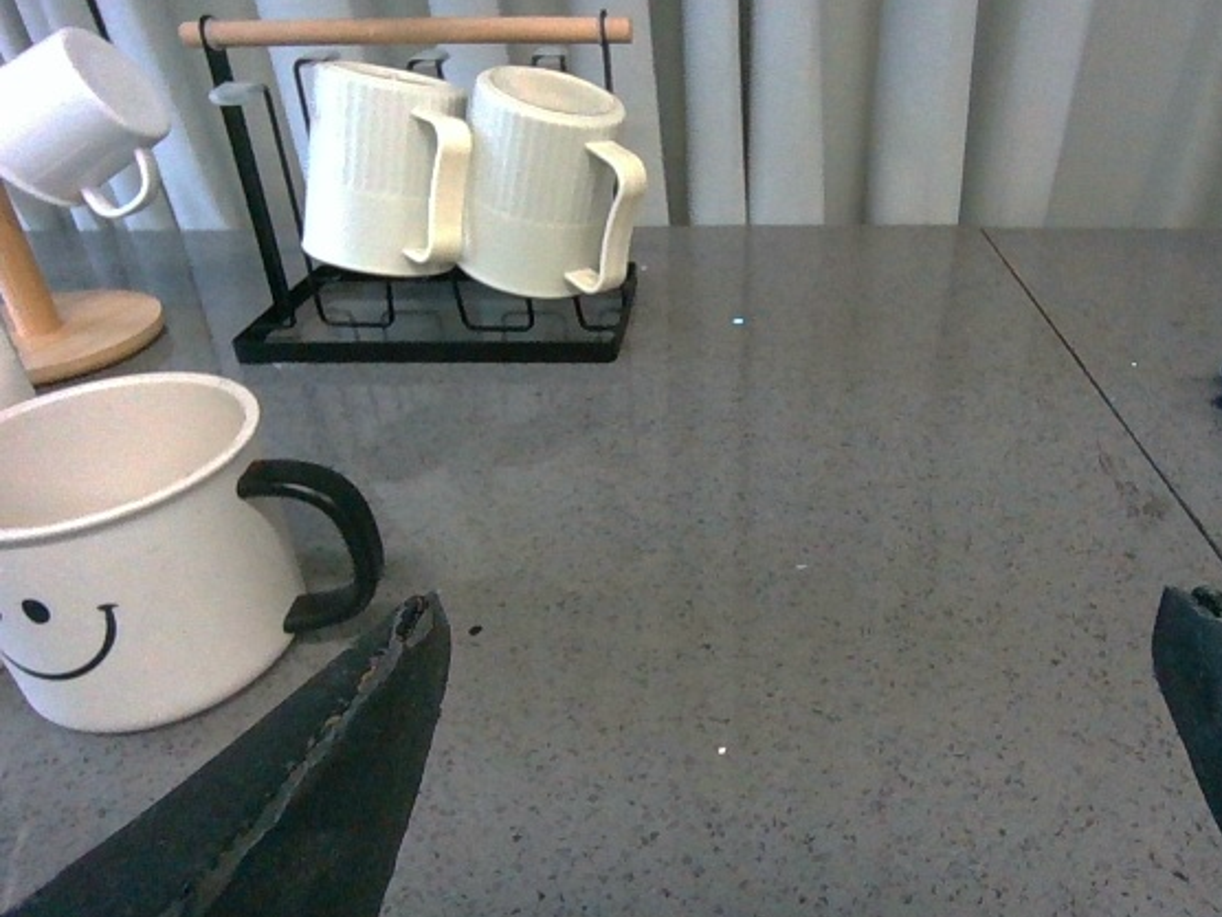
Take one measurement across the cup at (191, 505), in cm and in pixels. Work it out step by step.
Physical size: about 11.5 cm
Opposite edges: (191, 374), (191, 715)
Apparent size = 715 - 374 = 341 px
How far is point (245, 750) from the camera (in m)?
0.07
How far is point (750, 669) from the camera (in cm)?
30.3
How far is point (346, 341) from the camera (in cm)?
53.6
